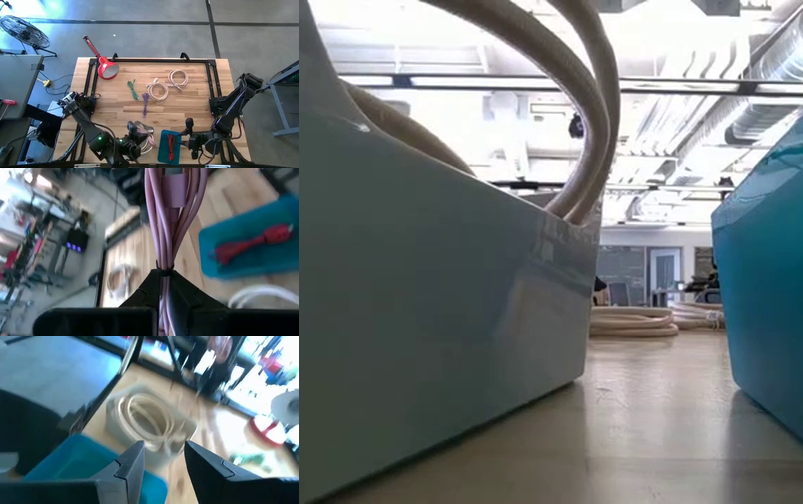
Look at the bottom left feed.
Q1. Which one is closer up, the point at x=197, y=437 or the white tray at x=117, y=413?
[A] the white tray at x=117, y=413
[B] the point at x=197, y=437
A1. [A] the white tray at x=117, y=413

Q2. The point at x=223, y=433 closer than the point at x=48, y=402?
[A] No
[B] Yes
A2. [B] Yes

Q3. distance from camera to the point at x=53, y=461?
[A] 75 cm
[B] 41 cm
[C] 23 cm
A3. [C] 23 cm

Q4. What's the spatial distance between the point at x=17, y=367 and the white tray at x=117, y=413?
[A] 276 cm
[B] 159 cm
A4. [B] 159 cm

